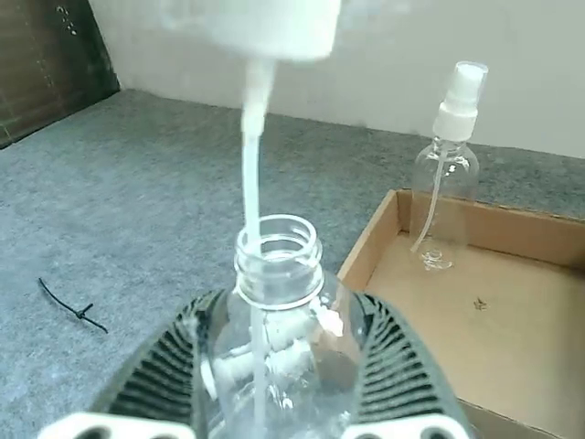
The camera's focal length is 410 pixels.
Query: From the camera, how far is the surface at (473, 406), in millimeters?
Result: About 190 millimeters.
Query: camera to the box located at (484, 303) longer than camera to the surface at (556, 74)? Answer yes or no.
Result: No.
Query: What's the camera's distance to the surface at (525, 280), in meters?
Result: About 0.287 meters.
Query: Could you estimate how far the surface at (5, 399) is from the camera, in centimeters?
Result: About 26.8 centimeters.
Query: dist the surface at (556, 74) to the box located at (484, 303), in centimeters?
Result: About 22.9 centimeters.
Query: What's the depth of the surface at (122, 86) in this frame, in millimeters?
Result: About 687 millimeters.
